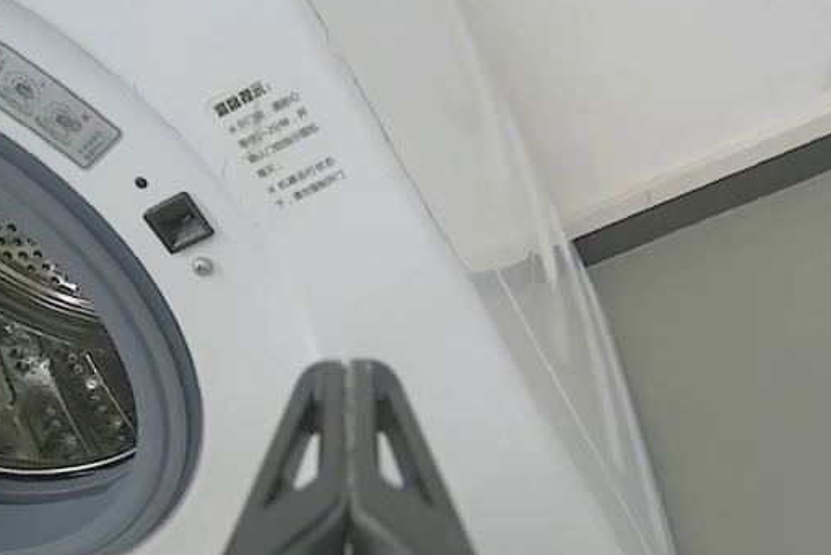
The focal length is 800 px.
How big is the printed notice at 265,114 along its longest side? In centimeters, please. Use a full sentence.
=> The length of the printed notice at 265,114 is about 4.6 cm.
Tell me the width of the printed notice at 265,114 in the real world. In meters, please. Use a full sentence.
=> A grasp on the printed notice at 265,114 requires a jaw opening of about 0.032 m.
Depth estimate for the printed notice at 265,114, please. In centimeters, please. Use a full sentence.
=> The camera is separated from the printed notice at 265,114 by 28.6 cm.
